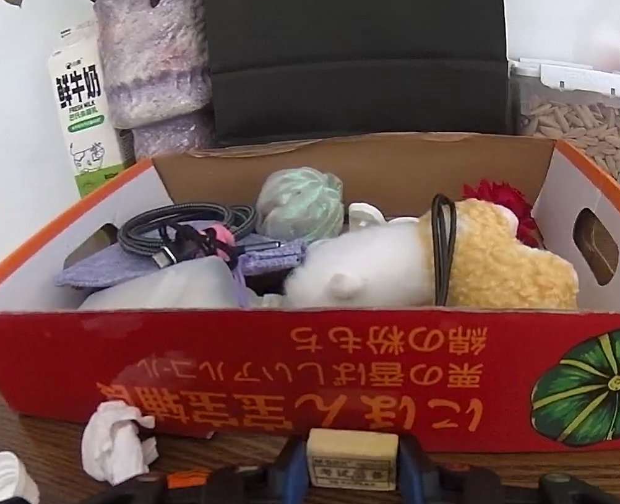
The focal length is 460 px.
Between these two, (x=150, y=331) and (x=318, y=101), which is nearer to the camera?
(x=150, y=331)

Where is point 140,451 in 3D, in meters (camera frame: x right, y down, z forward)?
(-0.068, 0.074, 0.159)

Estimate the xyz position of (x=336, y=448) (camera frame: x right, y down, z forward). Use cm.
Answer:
(0.8, 6.2, 13.7)

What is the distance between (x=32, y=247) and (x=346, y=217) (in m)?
0.215

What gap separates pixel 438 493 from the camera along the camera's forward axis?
8.5 cm

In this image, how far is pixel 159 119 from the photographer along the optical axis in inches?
16.60

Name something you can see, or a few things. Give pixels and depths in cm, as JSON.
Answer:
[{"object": "small beige eraser block", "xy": [353, 459], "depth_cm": 13.5}]

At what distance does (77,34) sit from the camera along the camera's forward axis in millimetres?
446

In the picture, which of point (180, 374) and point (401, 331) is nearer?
point (401, 331)

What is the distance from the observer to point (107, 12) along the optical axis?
378mm

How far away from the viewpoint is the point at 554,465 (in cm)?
14.2

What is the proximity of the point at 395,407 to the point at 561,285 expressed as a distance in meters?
0.085

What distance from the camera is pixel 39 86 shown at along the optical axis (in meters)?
0.591

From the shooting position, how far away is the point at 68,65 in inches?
17.62

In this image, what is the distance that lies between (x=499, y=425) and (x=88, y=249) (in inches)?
10.28

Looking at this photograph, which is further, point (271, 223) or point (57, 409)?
point (271, 223)

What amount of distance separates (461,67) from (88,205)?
0.942 ft

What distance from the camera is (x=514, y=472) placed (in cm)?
14.3
